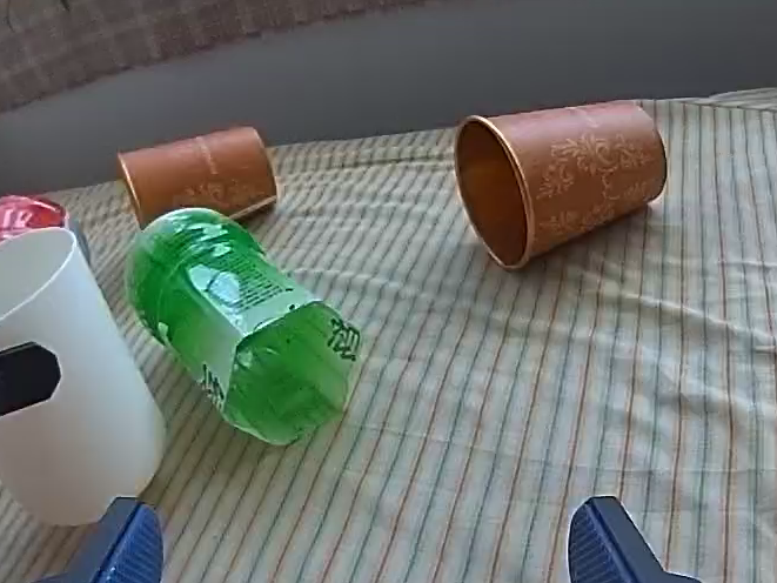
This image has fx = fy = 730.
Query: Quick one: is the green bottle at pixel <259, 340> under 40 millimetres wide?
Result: Nope.
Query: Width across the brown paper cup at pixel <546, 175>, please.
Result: The estimated width of the brown paper cup at pixel <546, 175> is 58 millimetres.
